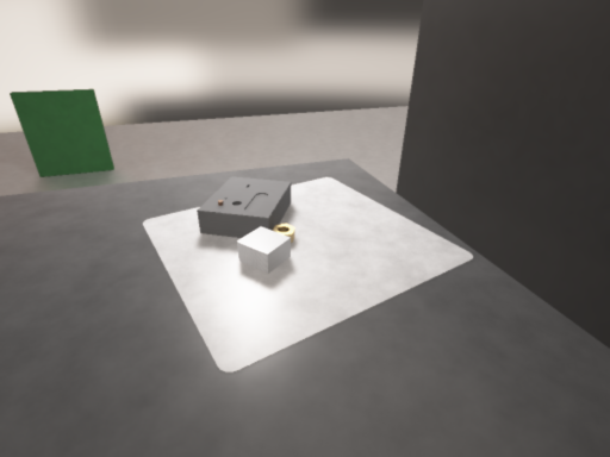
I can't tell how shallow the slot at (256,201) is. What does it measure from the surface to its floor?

0.3 centimeters

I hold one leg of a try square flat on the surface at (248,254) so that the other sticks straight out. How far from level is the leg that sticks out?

1 degree

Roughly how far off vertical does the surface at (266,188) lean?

88 degrees

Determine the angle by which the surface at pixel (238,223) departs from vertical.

0 degrees

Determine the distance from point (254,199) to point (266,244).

16.2 centimeters

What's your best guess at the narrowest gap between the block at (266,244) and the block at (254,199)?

1.5 centimeters

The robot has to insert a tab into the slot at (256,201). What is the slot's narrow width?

2.6 centimeters

